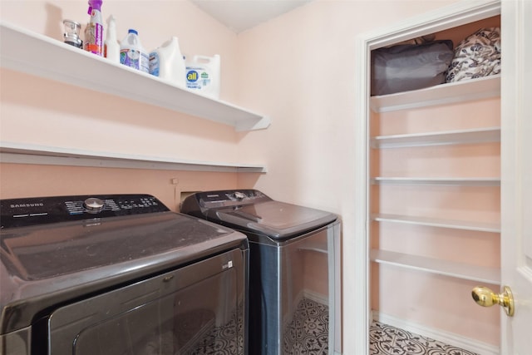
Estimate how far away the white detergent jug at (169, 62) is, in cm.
139.3
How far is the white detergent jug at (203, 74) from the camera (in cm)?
158.7
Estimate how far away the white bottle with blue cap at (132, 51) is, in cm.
127.2
